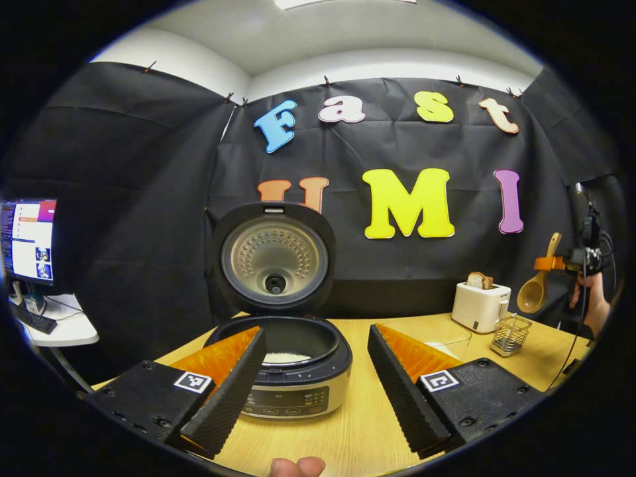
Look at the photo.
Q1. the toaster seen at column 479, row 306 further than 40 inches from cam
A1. nope

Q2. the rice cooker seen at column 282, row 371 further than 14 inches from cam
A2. nope

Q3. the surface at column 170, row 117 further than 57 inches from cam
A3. nope

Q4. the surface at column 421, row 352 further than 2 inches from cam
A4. yep

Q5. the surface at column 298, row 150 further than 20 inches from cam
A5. yep

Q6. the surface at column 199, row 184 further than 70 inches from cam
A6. nope

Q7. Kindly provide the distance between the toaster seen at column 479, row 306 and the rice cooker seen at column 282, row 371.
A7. 23.7 inches

